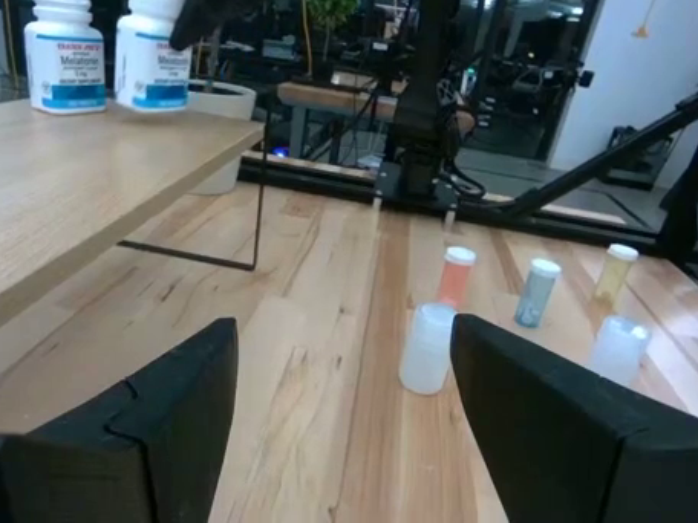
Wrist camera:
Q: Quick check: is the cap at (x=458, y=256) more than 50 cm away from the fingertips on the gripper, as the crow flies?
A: nope
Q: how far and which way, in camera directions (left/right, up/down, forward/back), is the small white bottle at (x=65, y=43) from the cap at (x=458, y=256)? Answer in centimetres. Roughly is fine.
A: left 32, then up 16, then back 9
